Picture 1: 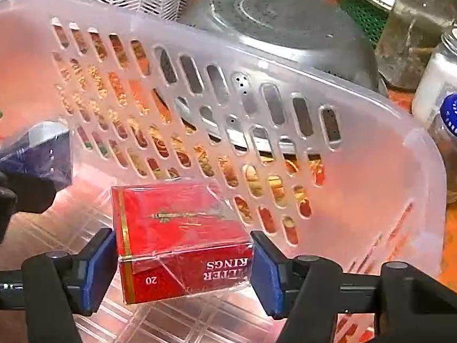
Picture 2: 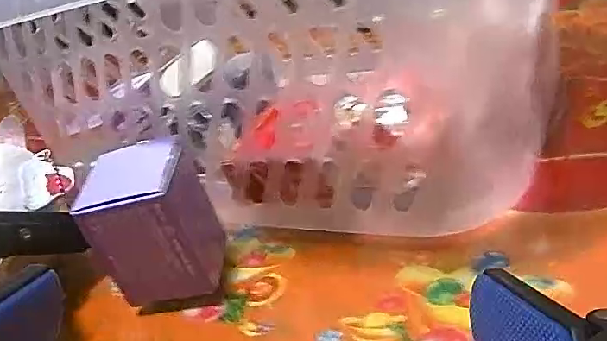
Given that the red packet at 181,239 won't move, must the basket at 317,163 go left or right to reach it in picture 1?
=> left
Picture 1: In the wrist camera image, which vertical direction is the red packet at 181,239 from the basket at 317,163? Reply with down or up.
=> down
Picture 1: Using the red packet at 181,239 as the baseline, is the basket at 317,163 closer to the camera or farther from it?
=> farther
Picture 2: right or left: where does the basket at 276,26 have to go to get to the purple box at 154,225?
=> left
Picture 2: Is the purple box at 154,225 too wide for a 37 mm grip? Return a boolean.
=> True
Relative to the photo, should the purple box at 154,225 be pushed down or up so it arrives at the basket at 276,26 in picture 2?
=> up
